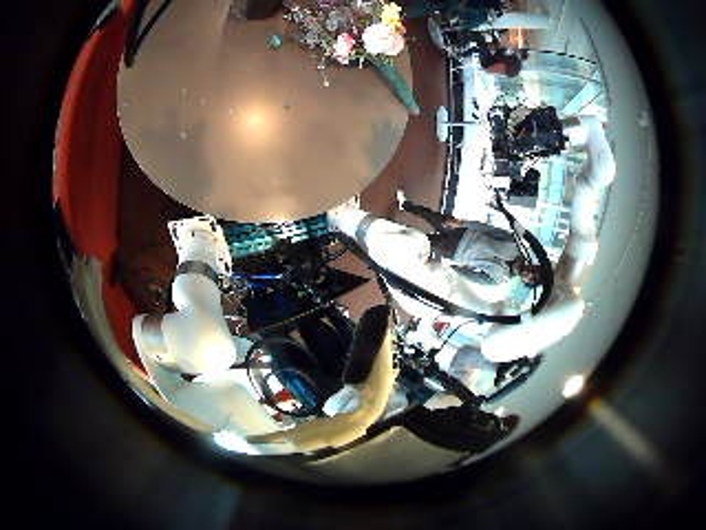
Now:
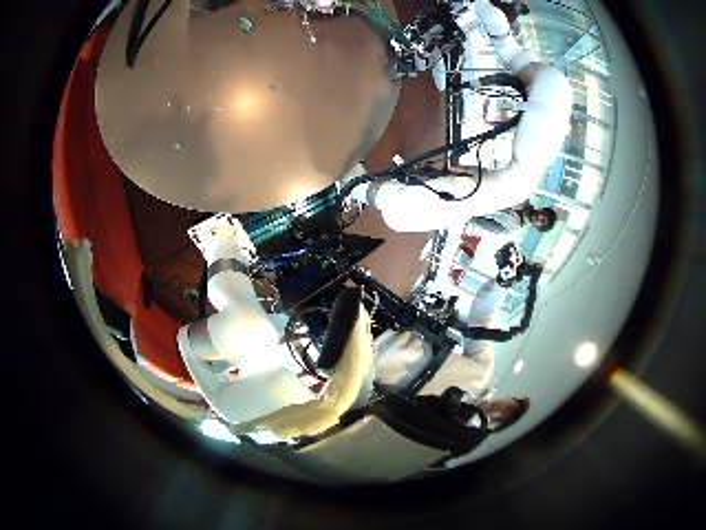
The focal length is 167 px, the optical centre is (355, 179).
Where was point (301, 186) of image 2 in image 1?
[297, 205]
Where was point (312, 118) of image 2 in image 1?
[317, 143]
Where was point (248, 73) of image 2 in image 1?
[267, 86]
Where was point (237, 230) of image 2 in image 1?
[217, 238]
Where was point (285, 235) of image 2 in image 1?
[266, 255]
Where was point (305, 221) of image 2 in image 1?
[288, 246]
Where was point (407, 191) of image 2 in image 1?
[398, 233]
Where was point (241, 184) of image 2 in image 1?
[234, 190]
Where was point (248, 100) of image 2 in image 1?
[262, 111]
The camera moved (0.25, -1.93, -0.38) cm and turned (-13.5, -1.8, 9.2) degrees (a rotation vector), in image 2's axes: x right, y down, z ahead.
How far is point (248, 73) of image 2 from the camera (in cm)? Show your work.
Match in image 1: (267, 86)
Lens distortion: too large to triangulate
Depth by eye ≈ 25.2 cm
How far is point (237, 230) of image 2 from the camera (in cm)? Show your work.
Match in image 1: (217, 238)
Lens distortion: too large to triangulate
Depth by eye ≈ 36.1 cm
